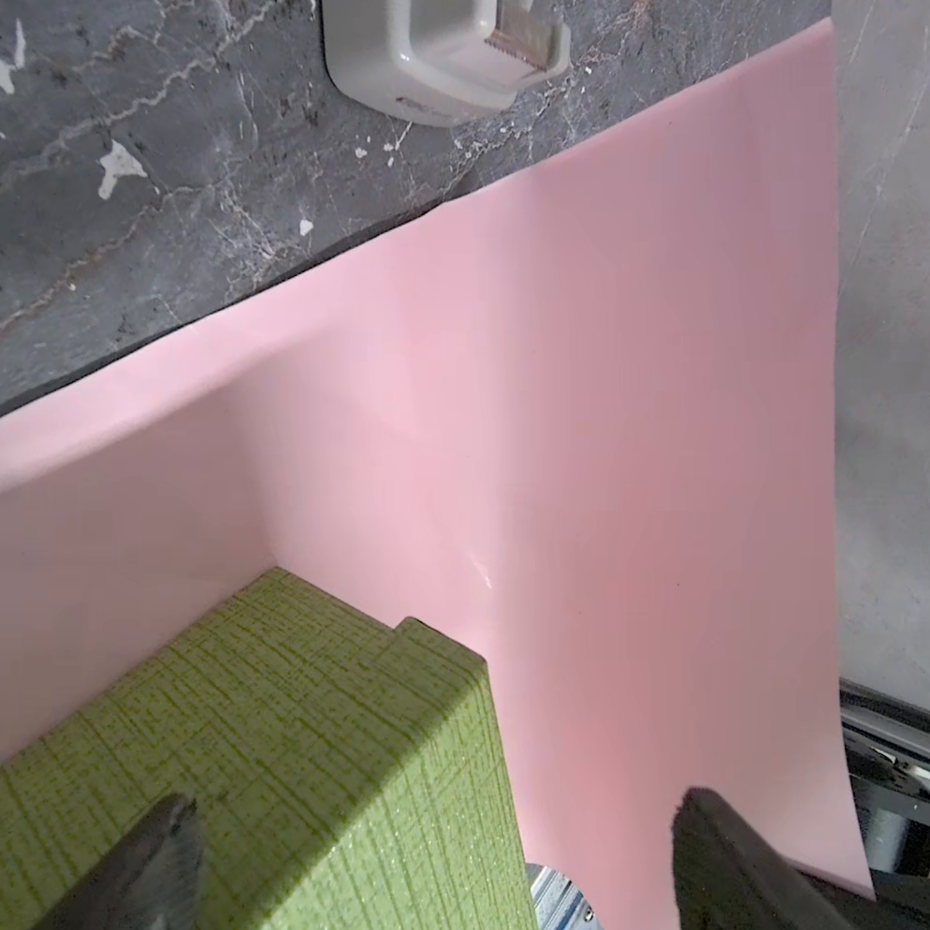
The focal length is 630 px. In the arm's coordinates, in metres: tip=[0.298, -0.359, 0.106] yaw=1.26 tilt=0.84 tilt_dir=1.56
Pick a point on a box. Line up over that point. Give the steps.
Box: pixel (225, 866)
Where the gripper would land: (199, 658)
Gap right in the picture ≈ -0.018 m, after correcting for the viewing angle (in raw pixels, the point is right of the landing spot)
Gap up in the picture ≈ -0.011 m
Picture right, in the arm's axes = (cos(yaw), sin(yaw)) = (cos(1.26), sin(1.26)) = (0.306, 0.952)
Picture up, in the arm's axes = (-sin(yaw), cos(yaw)) = (-0.952, 0.306)
Move = gap right · picture right + gap up · picture up = -0.018 · (0.306, 0.952) + (-0.011) · (-0.952, 0.306) = (0.005, -0.021) m
Goal = tip + move = (0.298, -0.359) + (0.005, -0.021) = (0.303, -0.380) m
Length of the move = √(0.005² + (-0.021)²) = 0.022 m
Lined up before moving (within 0.02 m)? 0.022 ≥ 0.02, so no
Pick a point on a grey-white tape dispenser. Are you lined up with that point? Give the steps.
Grey-white tape dispenser: pixel (447, 29)
Where the gripper would land: (199, 658)
Gap right in the picture ≈ 0.060 m
Gap up in the picture ≈ 0.128 m
Picture right, in the arm's axes = (cos(yaw), sin(yaw)) = (cos(1.26), sin(1.26)) = (0.306, 0.952)
Picture up, in the arm's axes = (-sin(yaw), cos(yaw)) = (-0.952, 0.306)
Move = gap right · picture right + gap up · picture up = 0.060 · (0.306, 0.952) + 0.128 · (-0.952, 0.306) = (-0.103, 0.096) m
Goal = tip + move = (0.298, -0.359) + (-0.103, 0.096) = (0.195, -0.263) m
Length of the move = √((-0.103)² + 0.096²) = 0.141 m
Lined up (within 0.02 m)? 0.141 ≥ 0.02, so no
